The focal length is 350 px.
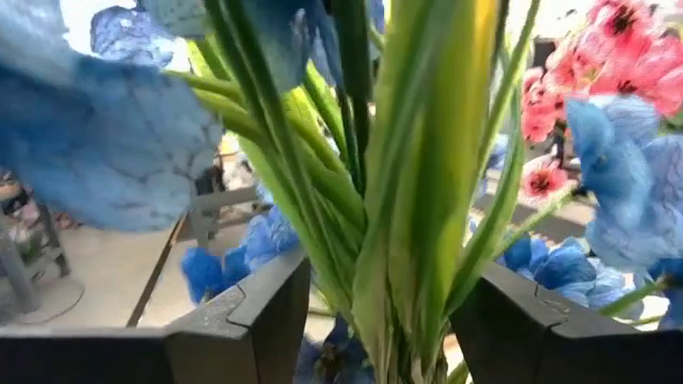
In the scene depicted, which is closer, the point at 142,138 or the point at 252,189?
the point at 142,138

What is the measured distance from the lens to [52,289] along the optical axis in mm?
2660

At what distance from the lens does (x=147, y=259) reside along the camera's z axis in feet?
9.95

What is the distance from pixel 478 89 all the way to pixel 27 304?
3345 mm

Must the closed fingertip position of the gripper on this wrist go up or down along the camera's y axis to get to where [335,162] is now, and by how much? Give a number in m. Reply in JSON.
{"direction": "up", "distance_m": 0.027}

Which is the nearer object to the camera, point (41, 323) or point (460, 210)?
point (460, 210)

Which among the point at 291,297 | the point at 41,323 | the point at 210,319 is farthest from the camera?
the point at 41,323

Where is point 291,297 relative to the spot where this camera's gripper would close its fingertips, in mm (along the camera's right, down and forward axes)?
(-22, 5, -29)

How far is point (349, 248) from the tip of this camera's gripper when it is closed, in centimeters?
2.9

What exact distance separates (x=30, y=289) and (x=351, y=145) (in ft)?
10.98

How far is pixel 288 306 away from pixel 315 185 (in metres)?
0.03

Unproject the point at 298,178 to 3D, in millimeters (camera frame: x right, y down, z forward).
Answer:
(-10, -4, 77)

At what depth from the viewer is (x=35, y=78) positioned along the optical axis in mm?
62

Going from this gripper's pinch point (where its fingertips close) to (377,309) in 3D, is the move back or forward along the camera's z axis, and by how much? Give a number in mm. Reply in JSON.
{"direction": "back", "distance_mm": 29}

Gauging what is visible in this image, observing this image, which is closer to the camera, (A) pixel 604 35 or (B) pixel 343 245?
(B) pixel 343 245

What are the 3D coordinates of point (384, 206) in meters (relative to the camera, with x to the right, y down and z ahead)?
(0.009, 0.002, 0.074)

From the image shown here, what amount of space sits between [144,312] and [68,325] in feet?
1.50

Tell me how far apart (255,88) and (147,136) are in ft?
0.08

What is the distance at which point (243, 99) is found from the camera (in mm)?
73

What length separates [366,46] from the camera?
0.07 meters

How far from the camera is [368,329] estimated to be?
0.08m

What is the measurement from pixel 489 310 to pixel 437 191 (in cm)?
3.0

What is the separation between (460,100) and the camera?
64 mm

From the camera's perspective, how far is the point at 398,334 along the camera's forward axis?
82mm

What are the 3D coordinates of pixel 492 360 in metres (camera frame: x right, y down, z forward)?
(0.032, 0.036, 0.075)

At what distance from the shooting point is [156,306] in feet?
7.41

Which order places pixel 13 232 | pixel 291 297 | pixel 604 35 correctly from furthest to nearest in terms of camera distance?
pixel 13 232 > pixel 604 35 > pixel 291 297
